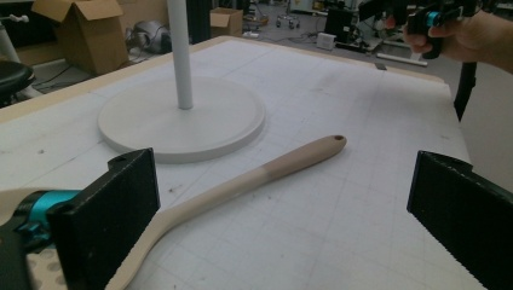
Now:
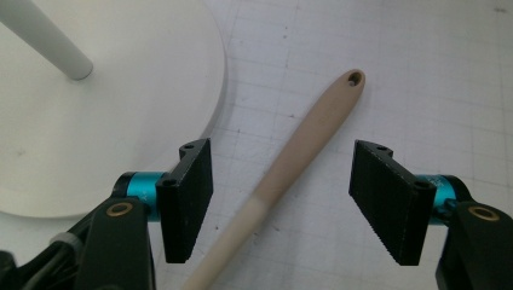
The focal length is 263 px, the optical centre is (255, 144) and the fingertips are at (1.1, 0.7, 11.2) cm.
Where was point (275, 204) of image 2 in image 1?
[273, 178]
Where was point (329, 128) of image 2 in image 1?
[317, 152]
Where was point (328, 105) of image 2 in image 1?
[318, 143]
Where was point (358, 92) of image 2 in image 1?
[340, 144]
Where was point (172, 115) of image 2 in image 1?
[224, 130]
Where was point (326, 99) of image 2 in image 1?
[318, 141]
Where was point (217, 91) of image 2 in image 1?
[252, 129]
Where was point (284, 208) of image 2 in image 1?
[278, 188]
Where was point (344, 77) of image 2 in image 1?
[331, 136]
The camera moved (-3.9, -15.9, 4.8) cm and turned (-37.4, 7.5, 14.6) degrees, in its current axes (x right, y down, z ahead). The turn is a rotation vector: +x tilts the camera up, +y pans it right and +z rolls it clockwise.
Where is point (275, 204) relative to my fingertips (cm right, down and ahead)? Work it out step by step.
Same point in image 1: (273, 178)
Lens distortion: small
With the camera's turn undone = (273, 178) rotated by (37.4, -7.5, -14.6) degrees = (222, -8)
Shift in y = -8 − 204 = -212 px
Pixels from centre = -8 − 144 = -152 px
Depth = (focal length × move down − pixels from centre × move ahead) / shift = (263 × (-15.9) − (-152) × 4.8) / (-212) = (-4181.7 − (-729.6)) / (-212) = -3452.1 / (-212) = 16.3 cm
Right of the camera = (x − centre x) × depth / focal length = (275 − 255) × 16.3 / 263 = 1.2 cm
Down from the camera = (y − centre y) × depth / focal length = (204 − 144) × 16.3 / 263 = 3.7 cm
From the fingertips = (right, down, depth) − fingertips = (1.2, 3.7, 16.3) − (1.1, 0.7, 11.2) = (0.1, 3.0, 5.1) cm
Between the fingers? no
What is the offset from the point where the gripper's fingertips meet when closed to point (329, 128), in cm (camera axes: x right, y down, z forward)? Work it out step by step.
Same point in image 1: (317, 152)
Lens distortion: small
With the camera's turn undone = (317, 152) rotated by (37.4, -7.5, -14.6) degrees = (265, -57)
Shift in y = -57 − 128 = -185 px
Pixels from centre = -57 − 144 = -201 px
Depth = (focal length × move down − pixels from centre × move ahead) / shift = (263 × (-15.9) − (-201) × 4.8) / (-185) = (-4181.7 − (-964.8)) / (-185) = -3216.9 / (-185) = 17.4 cm
Right of the camera = (x − centre x) × depth / focal length = (329 − 255) × 17.4 / 263 = 4.9 cm
Down from the camera = (y − centre y) × depth / focal length = (128 − 144) × 17.4 / 263 = -1.1 cm
From the fingertips = (right, down, depth) − fingertips = (4.9, -1.1, 17.4) − (1.1, 0.7, 11.2) = (3.8, -1.8, 6.2) cm
Between the fingers? no
